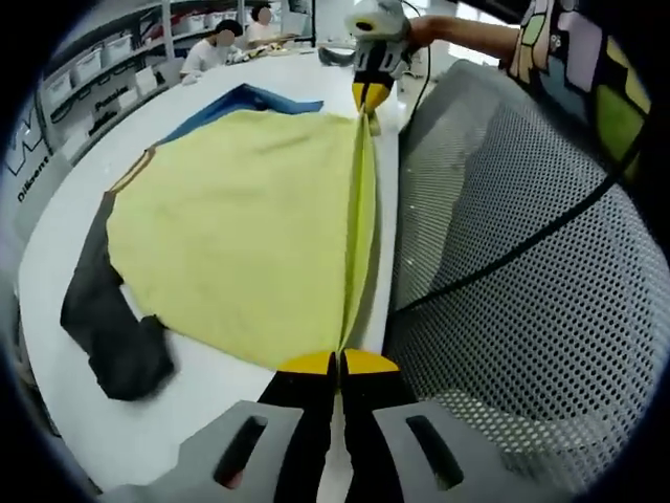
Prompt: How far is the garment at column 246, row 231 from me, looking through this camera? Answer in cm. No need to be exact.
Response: 17

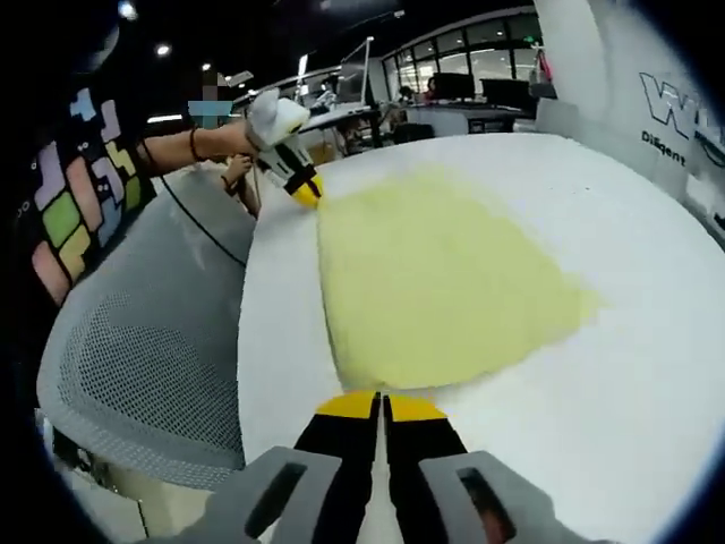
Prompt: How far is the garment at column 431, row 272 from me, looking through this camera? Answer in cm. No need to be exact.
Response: 21

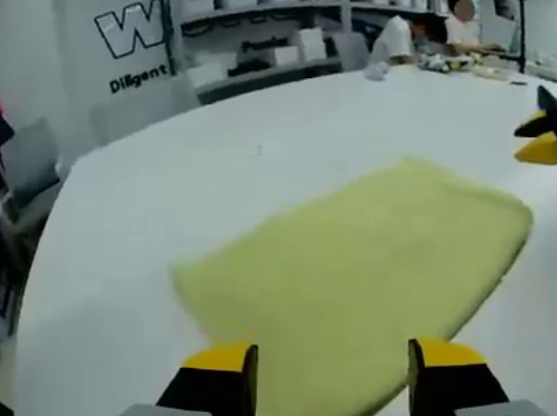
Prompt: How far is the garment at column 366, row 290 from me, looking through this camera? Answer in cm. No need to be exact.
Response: 22

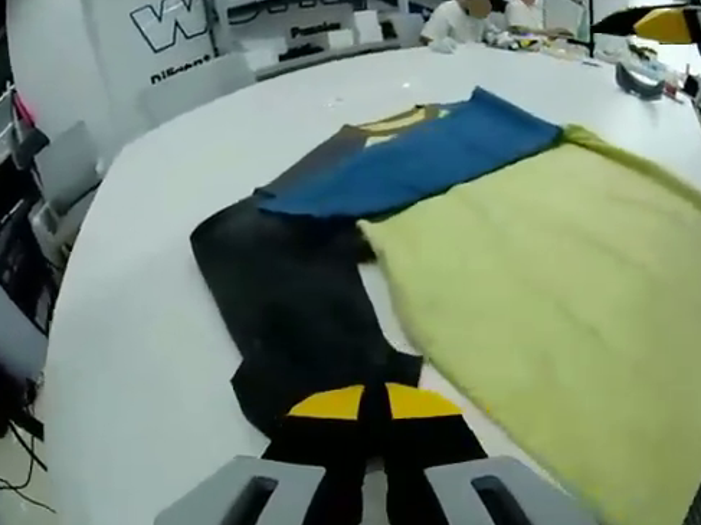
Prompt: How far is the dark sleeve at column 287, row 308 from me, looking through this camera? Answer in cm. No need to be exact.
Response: 16

